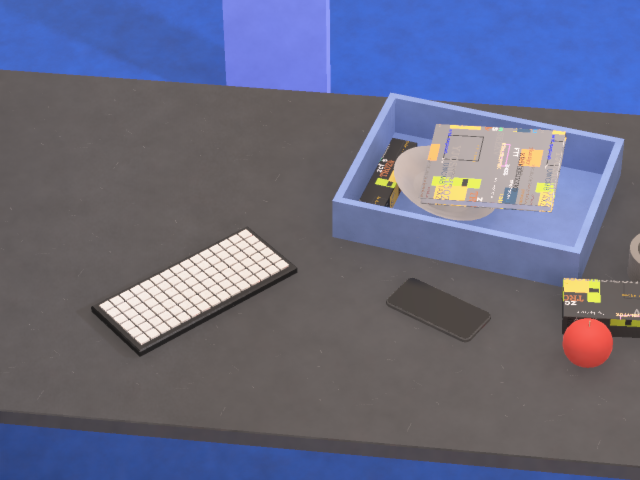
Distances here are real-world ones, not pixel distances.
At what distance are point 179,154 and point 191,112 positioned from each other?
117 mm

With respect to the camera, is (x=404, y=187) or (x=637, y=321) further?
(x=404, y=187)

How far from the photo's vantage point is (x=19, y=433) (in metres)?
4.102

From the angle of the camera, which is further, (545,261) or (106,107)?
(106,107)

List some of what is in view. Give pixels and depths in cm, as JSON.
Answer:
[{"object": "keyboard", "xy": [193, 291], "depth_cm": 324.9}]

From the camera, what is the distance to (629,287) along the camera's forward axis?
321.4 centimetres

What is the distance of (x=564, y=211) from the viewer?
3.407 m

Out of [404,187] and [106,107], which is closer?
[404,187]

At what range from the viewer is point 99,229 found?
339.0cm

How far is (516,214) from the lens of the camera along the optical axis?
3402 mm

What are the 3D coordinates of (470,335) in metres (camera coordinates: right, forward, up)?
(0.227, 3.180, -0.144)

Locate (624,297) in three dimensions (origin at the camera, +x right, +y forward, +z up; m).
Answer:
(0.462, 3.197, -0.087)

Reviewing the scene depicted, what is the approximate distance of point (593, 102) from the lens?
192.55 inches

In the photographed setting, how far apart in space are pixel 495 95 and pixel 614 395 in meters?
1.909

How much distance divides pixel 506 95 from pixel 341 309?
1.779m

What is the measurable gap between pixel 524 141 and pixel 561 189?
0.131 metres

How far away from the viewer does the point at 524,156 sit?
10.990 ft

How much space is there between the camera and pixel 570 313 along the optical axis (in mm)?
3171
